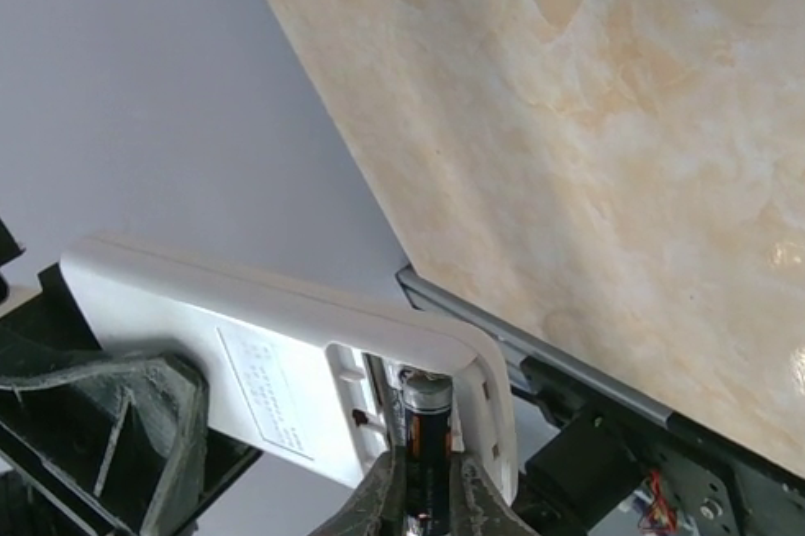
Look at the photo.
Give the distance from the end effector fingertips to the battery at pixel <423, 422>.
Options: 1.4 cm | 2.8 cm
1.4 cm
